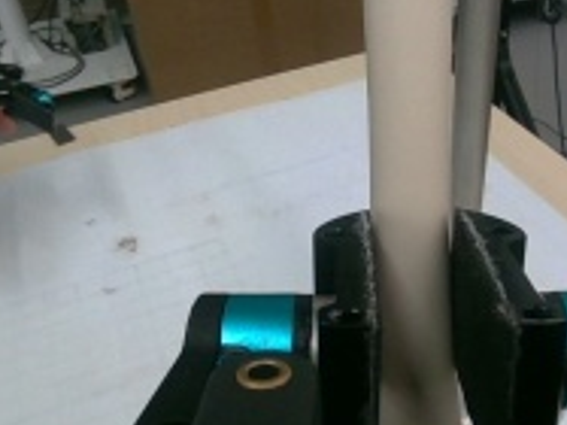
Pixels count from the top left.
Looking through the camera, pixel (74, 192) is about 63.9 cm away.
For pixel (95, 214) versus pixel (341, 107), the deeper object is pixel (341, 107).
Judging by eye, pixel (238, 265) is 52.4 cm from the camera.
Pixel (162, 92) is at a depth of 215.2 cm.
The distance from the camera to pixel (538, 19) comes out to 240.0 cm.
